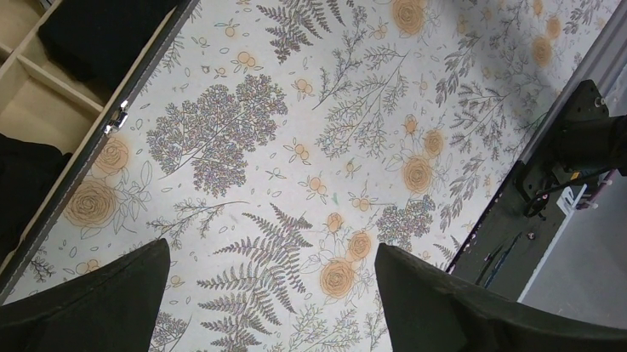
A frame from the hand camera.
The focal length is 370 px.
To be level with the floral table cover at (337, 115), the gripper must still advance twenty-two centimetres.
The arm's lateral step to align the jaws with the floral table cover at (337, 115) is six centimetres to the right.
